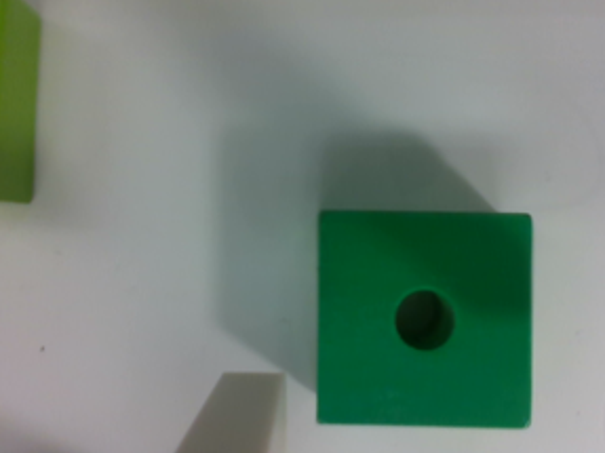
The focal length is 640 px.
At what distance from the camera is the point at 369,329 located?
18.2 centimetres

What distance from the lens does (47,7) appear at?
0.689 feet

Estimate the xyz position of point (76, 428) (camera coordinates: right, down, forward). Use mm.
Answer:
(-73, 65, 213)

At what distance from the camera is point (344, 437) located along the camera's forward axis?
21.2cm

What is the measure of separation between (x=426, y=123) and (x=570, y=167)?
0.05m

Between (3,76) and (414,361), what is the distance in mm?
141

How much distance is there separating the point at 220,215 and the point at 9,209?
0.221ft

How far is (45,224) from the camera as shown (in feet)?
0.69

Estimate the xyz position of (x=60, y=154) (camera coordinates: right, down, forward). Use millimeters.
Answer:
(-78, -23, 211)

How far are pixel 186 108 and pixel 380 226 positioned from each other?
0.252 feet

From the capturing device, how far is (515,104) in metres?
0.21

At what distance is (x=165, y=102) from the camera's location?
0.690 feet

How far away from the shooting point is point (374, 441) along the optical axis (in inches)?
8.34

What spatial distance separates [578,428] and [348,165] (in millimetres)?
114

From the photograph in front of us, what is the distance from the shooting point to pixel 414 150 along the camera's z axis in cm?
21.0

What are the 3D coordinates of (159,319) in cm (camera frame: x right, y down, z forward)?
(-4.6, 3.0, 21.2)

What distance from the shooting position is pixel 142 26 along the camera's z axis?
0.689 feet

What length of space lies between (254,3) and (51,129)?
0.08 meters
